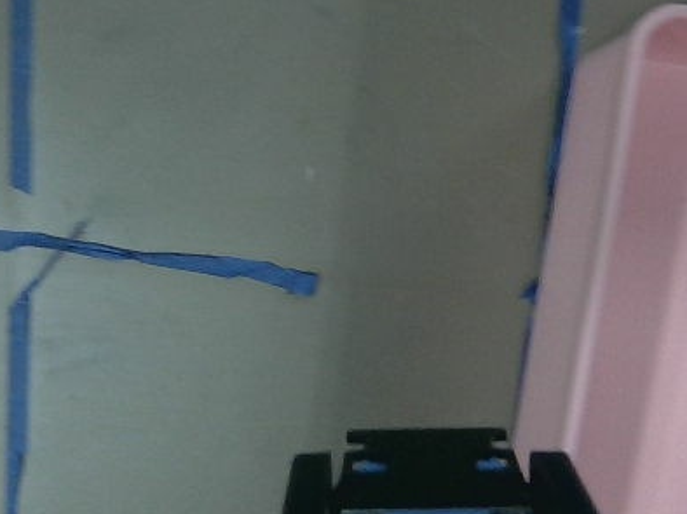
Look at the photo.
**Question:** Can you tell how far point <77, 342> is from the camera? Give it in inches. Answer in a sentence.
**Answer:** From where the picture was taken, point <77, 342> is about 14.9 inches away.

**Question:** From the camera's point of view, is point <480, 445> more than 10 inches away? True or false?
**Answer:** False.

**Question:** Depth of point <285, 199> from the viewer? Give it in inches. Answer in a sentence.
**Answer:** From the viewpoint of this photo, point <285, 199> is 14.3 inches away.

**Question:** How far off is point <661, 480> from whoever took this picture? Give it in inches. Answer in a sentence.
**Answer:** In camera coordinates, point <661, 480> has a depth of 15.0 inches.

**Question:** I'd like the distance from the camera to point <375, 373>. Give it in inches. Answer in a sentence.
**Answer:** Measured from the camera, point <375, 373> is 14.9 inches away.

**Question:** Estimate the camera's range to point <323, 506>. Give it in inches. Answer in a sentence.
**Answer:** The camera's distance to point <323, 506> comes out to 5.5 inches.

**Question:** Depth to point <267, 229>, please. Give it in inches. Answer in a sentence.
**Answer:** From the lens, point <267, 229> is about 14.4 inches away.

